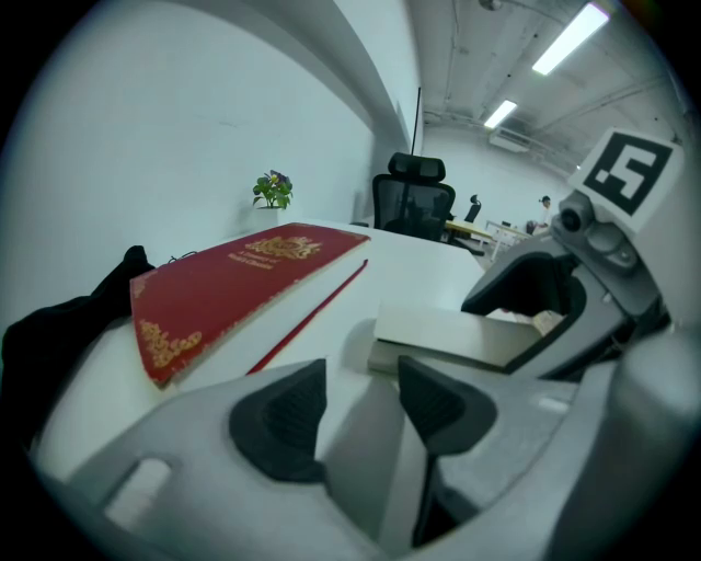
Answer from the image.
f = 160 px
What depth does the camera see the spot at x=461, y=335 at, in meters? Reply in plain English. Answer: The range from the camera to the spot at x=461, y=335 is 0.109 m.
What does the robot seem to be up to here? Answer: It seems to be handling things on a tabletop, with a second gripper close to a pale, box-like object.
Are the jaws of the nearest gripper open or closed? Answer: The nearest gripper's jaws are open, with a gap between them.
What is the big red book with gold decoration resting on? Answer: The red book is resting on a white table.
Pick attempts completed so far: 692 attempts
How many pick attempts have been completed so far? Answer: So far, 692 pick attempts have been completed.
